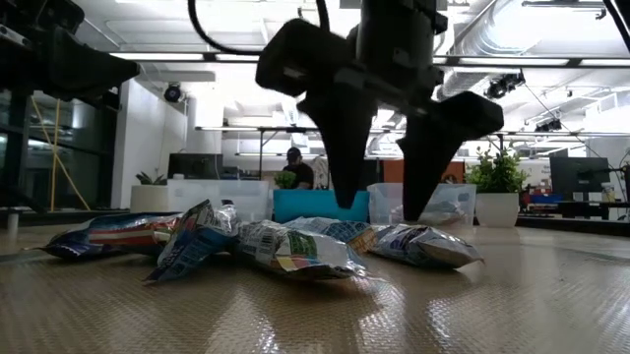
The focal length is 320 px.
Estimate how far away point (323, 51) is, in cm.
17.4
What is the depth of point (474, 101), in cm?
23.6
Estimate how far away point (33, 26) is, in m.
0.327
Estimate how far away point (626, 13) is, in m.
0.355
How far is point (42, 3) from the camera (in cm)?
33.2
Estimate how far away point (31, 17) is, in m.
0.327
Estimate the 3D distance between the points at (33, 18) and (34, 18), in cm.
0.1
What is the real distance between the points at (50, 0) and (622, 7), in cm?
62.0
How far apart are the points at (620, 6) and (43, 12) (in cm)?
62.4
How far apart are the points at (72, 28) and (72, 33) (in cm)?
0.7
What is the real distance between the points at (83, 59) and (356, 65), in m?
0.304
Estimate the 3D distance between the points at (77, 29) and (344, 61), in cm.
38.6
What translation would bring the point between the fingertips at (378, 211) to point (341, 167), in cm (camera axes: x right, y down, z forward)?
-2.8, -3.0, -1.8
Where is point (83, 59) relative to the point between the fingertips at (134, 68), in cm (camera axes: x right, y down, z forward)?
-4.6, -0.5, -1.3
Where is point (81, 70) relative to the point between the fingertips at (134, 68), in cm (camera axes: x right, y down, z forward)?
-4.6, 0.7, -1.5
